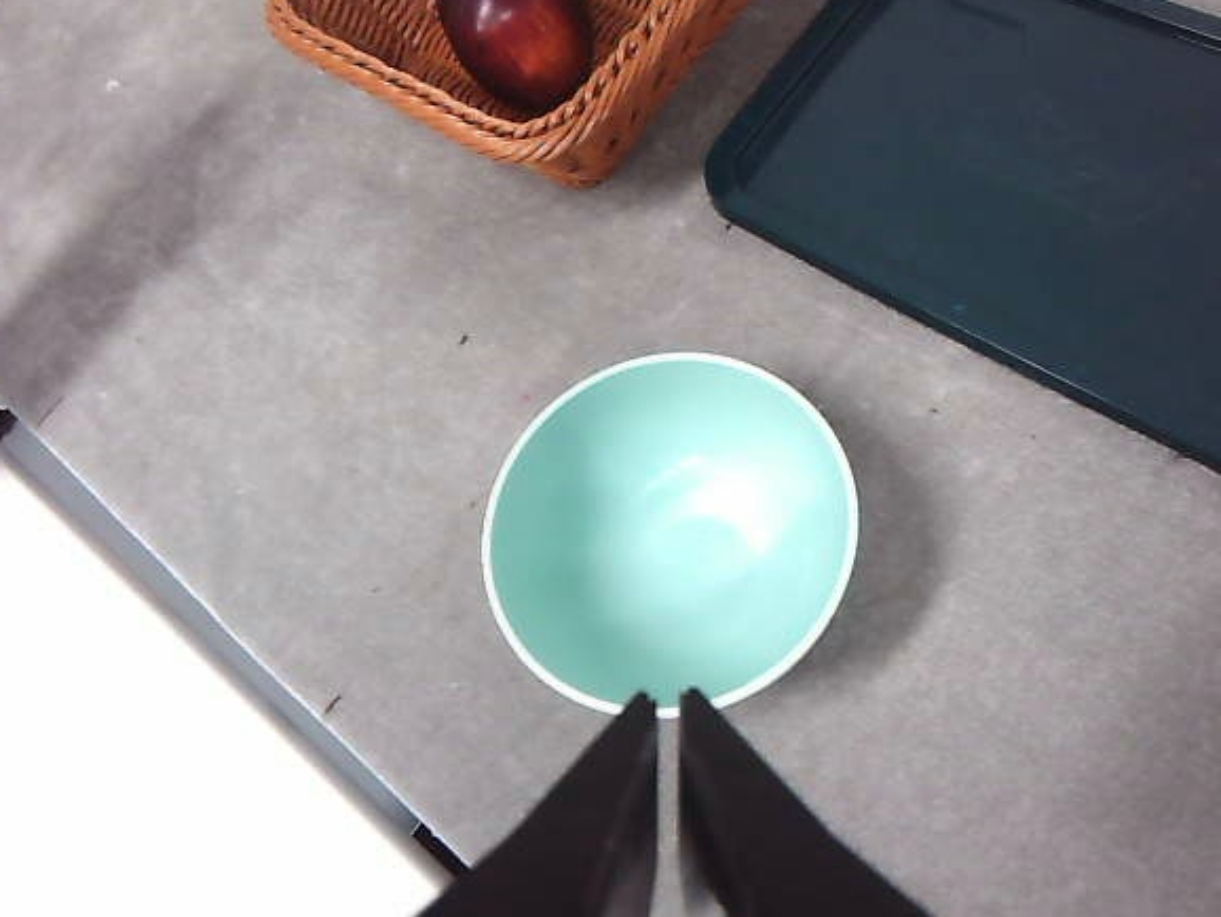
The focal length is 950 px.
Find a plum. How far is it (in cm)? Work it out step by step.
Position in the image: (516, 36)
Edges: (455, 54), (592, 54)
Apparent size = 592 - 455 = 137 px
Actual size: about 5.8 cm
Depth = focal length * actual size / apparent size = 950 * 5.8 / 137 = 40.2 cm
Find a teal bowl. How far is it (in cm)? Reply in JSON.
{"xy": [668, 529], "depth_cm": 34.7}
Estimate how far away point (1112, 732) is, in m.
0.29
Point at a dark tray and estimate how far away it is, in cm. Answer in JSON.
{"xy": [1027, 201], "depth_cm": 36.1}
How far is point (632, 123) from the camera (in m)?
0.40
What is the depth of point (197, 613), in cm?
39.3
